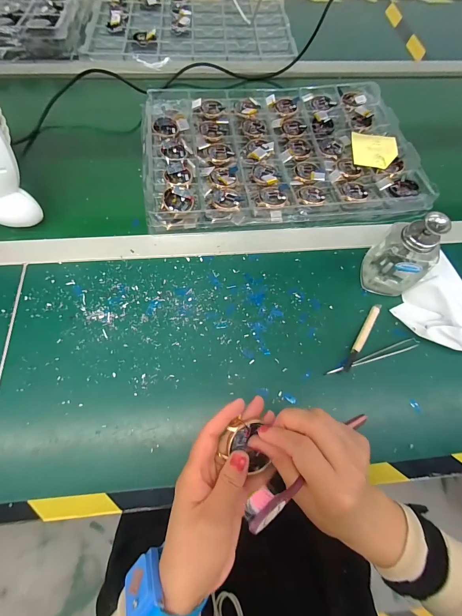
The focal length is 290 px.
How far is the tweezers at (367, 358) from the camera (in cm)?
36.8
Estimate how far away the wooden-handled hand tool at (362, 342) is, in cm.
37.8
